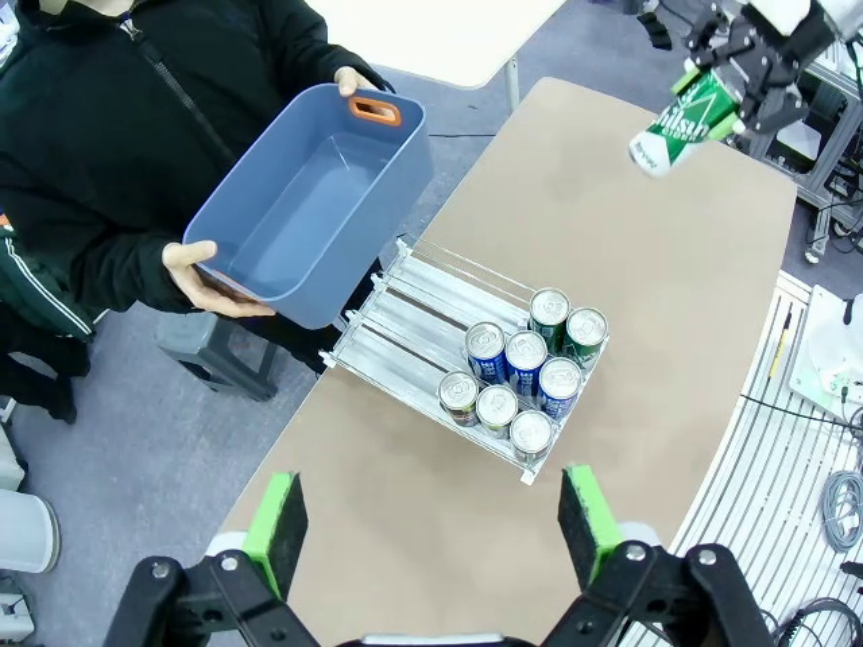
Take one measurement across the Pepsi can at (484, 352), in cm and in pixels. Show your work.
Actual span ≈ 4.3 cm
Endpoints: (468, 353), (503, 352)
Span in the image = sqrt((503 - 468)^2 + (353 - 352)^2) = 35 px
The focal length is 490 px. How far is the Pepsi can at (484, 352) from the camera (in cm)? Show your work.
Distance = focal length * actual span / span in the image = 490 * 4.3 / 35 = 60.2 cm
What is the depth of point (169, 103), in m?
0.519
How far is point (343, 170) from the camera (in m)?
0.628
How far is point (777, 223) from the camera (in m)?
0.728
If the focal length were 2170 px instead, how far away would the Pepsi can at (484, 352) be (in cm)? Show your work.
Distance = focal length * actual span / span in the image = 2170 * 4.3 / 35 = 266.6 cm
